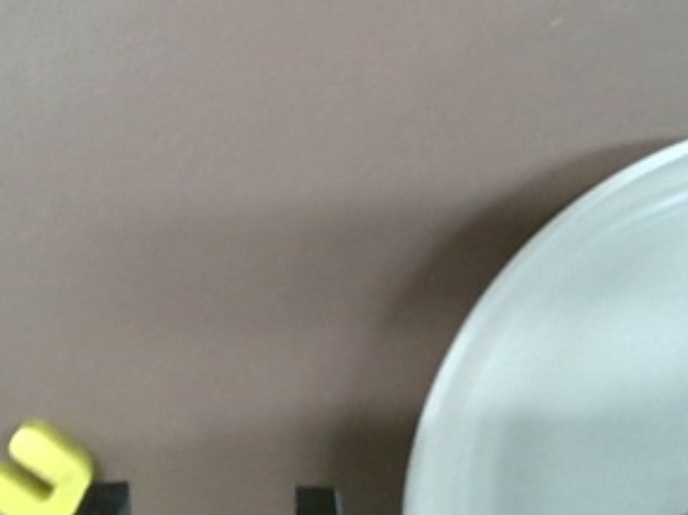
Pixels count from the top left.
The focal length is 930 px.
How far away from the viewer does the surface at [672, 53] sit?
=> Roughly 24.6 centimetres
Tell me how far into the scene the surface at [260, 219] sits, measured from the camera.
=> Roughly 23.9 centimetres
How much distance separates the camera from the surface at [504, 353]?
=> Roughly 24.1 centimetres
Can you estimate how far the surface at [260, 219] is from the surface at [655, 410]?
=> Roughly 11.7 centimetres
Would the surface at [655, 410] be more than 50 centimetres from the camera in this shot? True or false?
=> False
